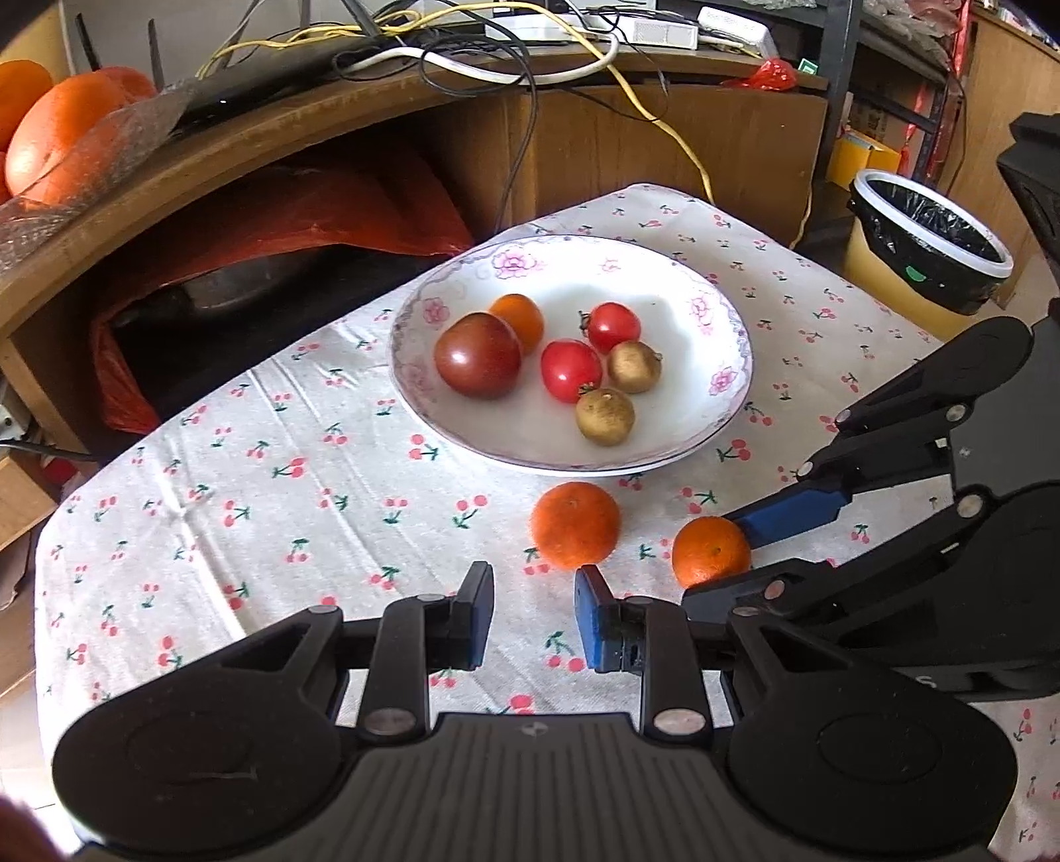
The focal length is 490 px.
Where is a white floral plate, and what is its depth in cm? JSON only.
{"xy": [723, 398], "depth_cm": 21.1}
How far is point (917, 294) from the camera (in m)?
0.441
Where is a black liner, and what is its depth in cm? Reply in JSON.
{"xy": [928, 259], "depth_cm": 40.1}
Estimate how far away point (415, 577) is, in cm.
19.1
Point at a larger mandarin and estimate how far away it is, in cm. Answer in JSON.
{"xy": [575, 526], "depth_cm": 17.8}
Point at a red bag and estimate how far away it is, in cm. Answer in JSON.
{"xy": [299, 213], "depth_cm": 30.0}
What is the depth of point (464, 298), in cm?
27.4
